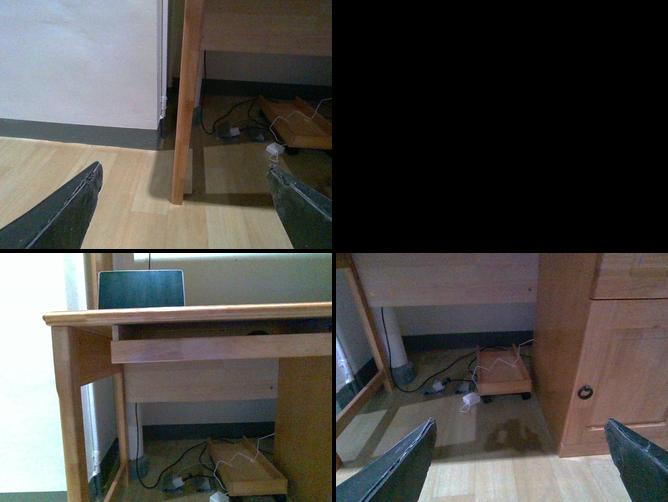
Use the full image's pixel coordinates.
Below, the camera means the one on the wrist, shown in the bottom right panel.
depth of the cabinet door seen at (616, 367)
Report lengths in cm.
53
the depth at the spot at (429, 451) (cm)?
9
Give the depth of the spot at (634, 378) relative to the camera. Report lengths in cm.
55
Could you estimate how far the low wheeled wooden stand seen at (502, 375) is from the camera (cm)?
108
